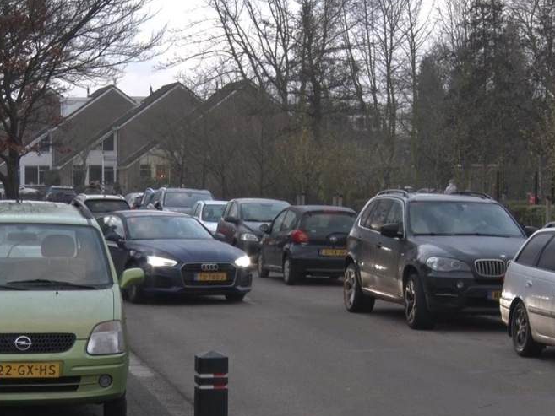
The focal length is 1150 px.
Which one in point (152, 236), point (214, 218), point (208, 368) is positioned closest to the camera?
point (208, 368)

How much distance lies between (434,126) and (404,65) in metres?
6.38

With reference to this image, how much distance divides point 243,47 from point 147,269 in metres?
31.9

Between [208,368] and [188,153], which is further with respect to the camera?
[188,153]

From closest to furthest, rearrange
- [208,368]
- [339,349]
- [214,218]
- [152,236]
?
[208,368] < [339,349] < [152,236] < [214,218]

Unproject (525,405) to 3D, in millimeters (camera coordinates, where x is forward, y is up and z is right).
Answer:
(9879, -1709, 2147)

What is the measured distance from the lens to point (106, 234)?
19.8 m

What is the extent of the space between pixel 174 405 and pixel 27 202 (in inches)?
103

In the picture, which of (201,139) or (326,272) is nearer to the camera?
(326,272)

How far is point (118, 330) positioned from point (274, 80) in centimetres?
3923

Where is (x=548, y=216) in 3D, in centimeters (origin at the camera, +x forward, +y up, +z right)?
(2626, -20, 624)

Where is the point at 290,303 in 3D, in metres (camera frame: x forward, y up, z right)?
(19.03, -1.58, 0.21)

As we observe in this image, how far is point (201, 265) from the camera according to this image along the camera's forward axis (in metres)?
18.0

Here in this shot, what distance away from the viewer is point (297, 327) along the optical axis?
15.5 metres

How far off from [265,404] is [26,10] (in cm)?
1192

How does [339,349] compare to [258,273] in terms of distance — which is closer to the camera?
[339,349]

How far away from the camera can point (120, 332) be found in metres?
8.76

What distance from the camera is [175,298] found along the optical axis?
19.2 metres

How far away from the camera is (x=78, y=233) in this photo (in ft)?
32.1

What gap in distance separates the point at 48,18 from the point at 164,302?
548 centimetres

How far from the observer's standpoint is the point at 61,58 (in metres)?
20.8

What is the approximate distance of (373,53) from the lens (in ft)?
166

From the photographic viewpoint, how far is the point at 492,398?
33.6ft
